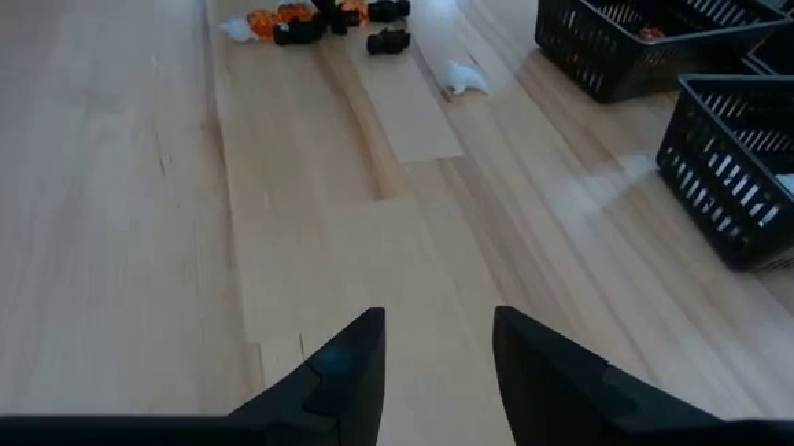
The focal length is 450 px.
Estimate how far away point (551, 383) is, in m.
0.073
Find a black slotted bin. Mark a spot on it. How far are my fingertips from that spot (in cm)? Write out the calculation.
Where the fingertips would meet: at (439, 324), depth ≈ 10.9 cm
Black slotted bin: at (626, 67), depth ≈ 28.9 cm
Forward = object depth − fingertip depth = 28.9 − 10.9 = 18.0 cm
Right of the fingertips ≈ 14.0 cm
Down from the fingertips ≈ -13.7 cm
Straight-line distance = √(forward² + right² + down²) = √(18.0² + 14.0² + (-13.7)²) = 26.6 cm
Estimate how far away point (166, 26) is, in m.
0.309
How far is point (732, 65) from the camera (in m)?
0.341
